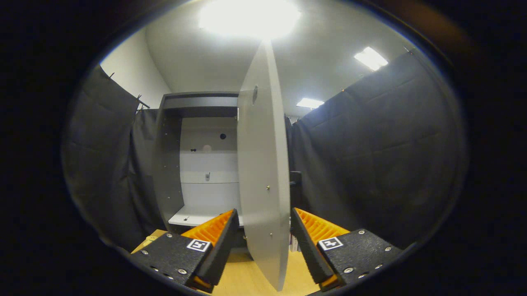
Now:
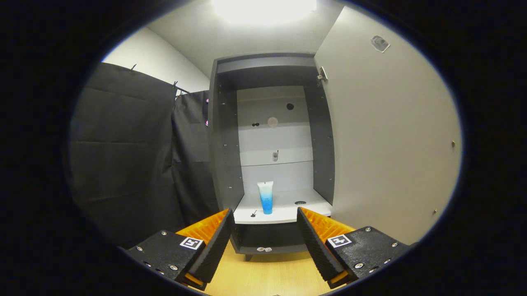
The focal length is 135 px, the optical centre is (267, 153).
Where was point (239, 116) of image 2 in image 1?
[181, 142]
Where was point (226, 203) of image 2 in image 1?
[166, 211]
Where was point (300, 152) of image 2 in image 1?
[228, 175]
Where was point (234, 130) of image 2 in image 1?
[175, 153]
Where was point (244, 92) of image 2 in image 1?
[188, 120]
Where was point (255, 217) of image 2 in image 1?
[187, 221]
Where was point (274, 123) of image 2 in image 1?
[208, 150]
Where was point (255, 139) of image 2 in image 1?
[193, 162]
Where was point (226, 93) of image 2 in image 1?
[169, 125]
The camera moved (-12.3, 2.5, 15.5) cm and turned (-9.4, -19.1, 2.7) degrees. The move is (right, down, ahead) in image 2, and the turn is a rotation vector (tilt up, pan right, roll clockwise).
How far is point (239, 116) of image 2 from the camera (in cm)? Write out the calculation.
Match in image 1: (181, 142)
Lens distortion: too large to triangulate
Estimated depth ≈ 62.5 cm
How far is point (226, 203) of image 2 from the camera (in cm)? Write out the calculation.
Match in image 1: (166, 211)
Lens distortion: too large to triangulate
Estimated depth ≈ 37.4 cm
